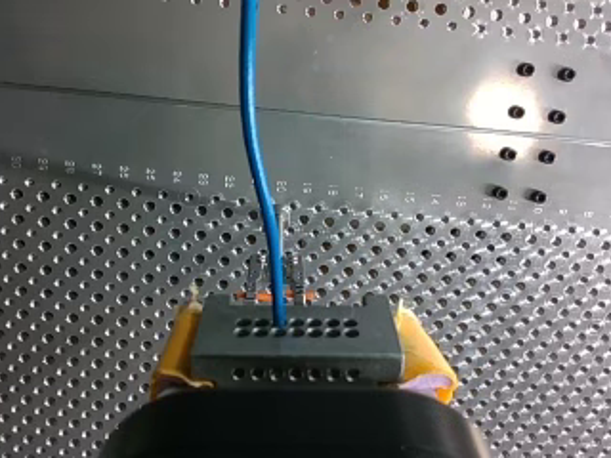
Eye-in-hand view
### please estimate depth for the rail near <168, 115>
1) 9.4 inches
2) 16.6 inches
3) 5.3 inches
2

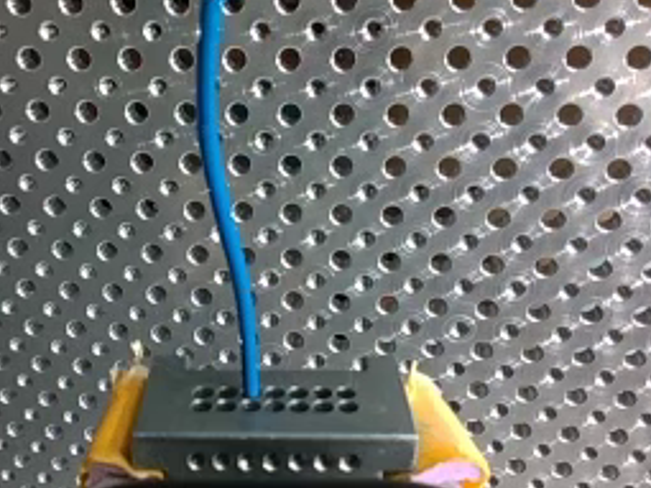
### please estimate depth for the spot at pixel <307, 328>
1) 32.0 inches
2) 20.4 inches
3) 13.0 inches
3

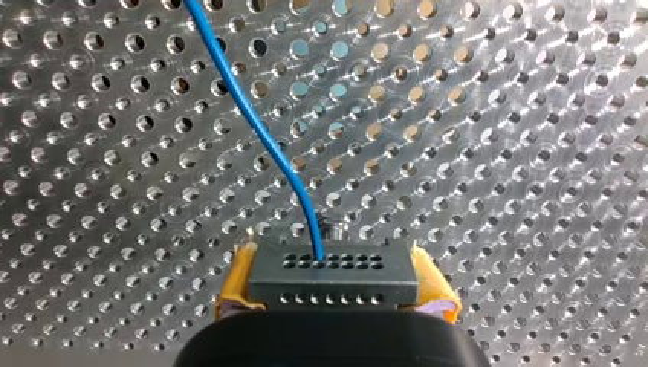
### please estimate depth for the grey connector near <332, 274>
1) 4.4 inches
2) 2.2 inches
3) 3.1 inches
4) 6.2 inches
1

